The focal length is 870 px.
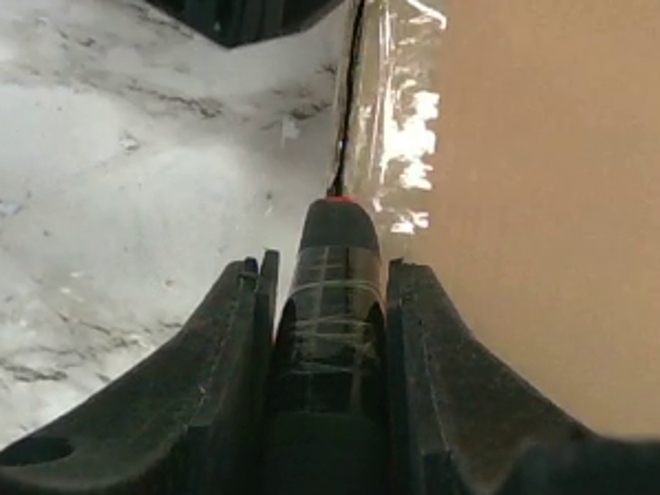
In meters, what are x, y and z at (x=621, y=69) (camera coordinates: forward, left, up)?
(0.227, -0.079, 0.048)

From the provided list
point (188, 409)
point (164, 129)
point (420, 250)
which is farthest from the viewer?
point (164, 129)

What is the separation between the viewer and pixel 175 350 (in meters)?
0.105

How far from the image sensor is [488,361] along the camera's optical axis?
0.098 m

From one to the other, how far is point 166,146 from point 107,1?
0.052m

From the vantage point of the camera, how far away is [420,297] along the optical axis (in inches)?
4.85

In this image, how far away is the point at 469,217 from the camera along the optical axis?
229mm

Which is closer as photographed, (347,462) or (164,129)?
(347,462)

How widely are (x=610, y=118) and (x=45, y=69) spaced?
180 millimetres

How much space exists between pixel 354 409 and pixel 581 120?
146 millimetres

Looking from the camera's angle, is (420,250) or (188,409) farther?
(420,250)

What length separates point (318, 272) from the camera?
140 millimetres

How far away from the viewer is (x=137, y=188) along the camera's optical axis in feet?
0.948

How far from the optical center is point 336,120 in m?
0.288

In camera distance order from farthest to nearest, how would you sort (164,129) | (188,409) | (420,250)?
(164,129), (420,250), (188,409)

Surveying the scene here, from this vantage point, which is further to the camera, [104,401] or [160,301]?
[160,301]

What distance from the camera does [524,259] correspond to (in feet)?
0.756

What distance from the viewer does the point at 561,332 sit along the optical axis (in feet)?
0.762

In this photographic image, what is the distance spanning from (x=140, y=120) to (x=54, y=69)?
33 millimetres

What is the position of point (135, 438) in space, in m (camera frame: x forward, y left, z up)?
(0.080, 0.017, -0.017)

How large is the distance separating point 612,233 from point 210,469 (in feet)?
0.564

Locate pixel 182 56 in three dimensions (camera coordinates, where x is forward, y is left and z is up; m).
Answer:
(0.286, 0.049, 0.063)

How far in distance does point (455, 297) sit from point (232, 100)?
0.349 feet
